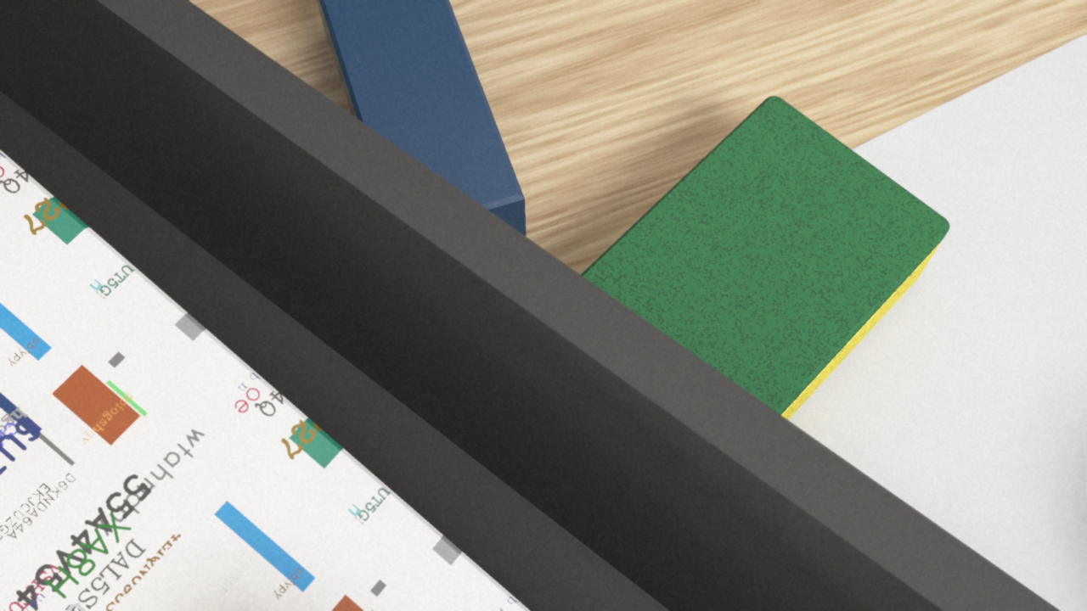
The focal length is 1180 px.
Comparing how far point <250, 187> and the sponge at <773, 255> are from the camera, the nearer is point <250, 187>.
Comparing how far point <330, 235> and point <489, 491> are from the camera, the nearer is point <330, 235>.
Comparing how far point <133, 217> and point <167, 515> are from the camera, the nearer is point <167, 515>.
